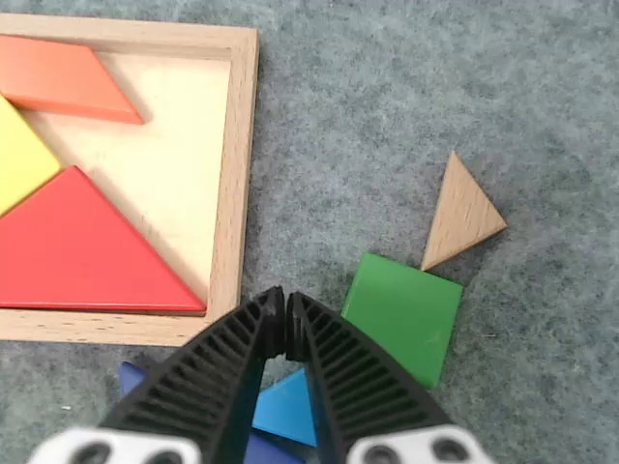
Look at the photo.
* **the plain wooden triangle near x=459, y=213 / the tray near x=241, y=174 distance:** 8 centimetres
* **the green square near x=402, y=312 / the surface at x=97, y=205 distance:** 11 centimetres
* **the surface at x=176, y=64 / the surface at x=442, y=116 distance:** 11 centimetres
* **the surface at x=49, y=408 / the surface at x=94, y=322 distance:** 3 centimetres
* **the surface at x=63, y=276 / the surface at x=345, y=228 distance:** 10 centimetres
